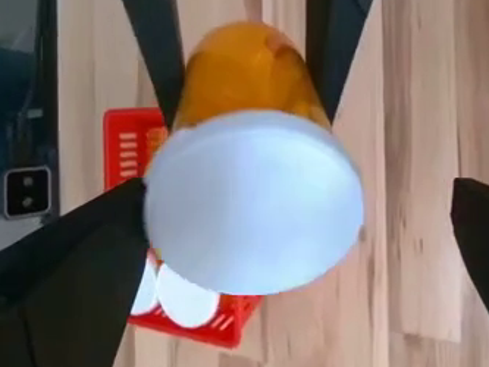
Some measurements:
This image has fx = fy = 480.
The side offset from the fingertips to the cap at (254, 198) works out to 1.2 centimeters left.
